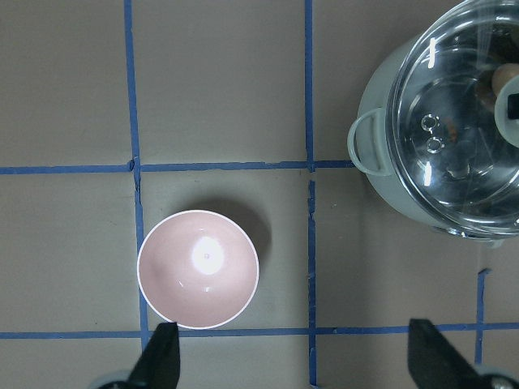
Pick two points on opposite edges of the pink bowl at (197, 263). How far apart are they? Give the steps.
True span ≈ 14.9 cm
Opposite edges: (137, 269), (258, 269)
Span in pixels = 258 - 137 = 121 px
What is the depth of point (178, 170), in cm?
51.7
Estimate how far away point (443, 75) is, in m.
0.46
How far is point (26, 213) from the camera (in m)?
0.52
